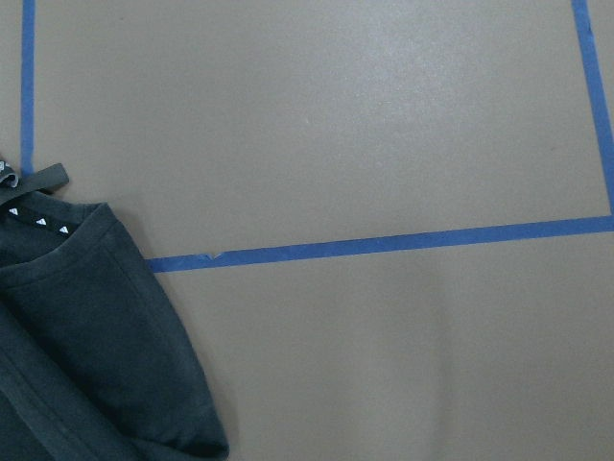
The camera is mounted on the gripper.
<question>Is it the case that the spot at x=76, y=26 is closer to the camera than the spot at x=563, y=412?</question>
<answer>no</answer>
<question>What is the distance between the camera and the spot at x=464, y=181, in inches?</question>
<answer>11.5 inches</answer>
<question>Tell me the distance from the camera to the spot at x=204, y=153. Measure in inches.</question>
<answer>12.1 inches</answer>
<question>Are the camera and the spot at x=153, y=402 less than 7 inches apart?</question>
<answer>no</answer>
